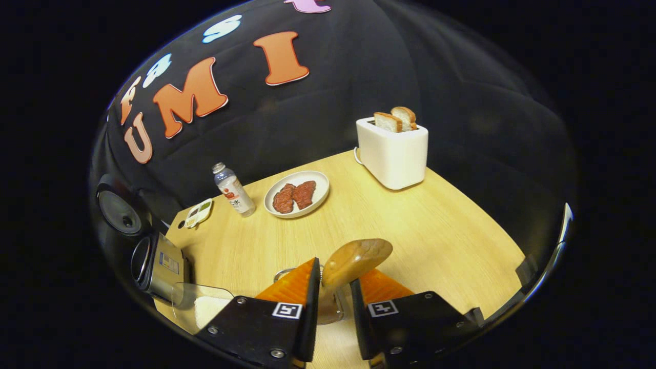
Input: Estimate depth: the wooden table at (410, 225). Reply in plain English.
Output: From the viewpoint of this photo, the wooden table at (410, 225) is 28.6 cm away.
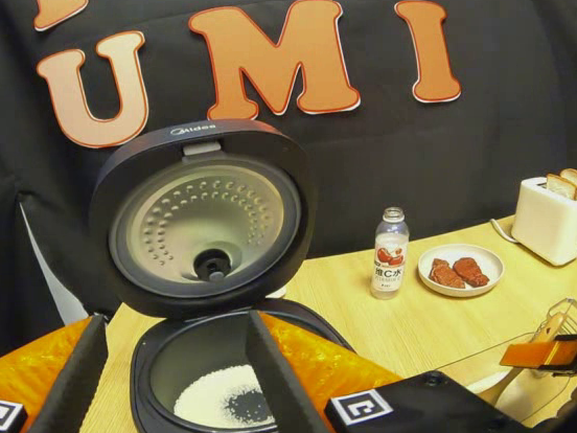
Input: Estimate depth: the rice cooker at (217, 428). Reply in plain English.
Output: From the viewpoint of this photo, the rice cooker at (217, 428) is 23.5 cm away.
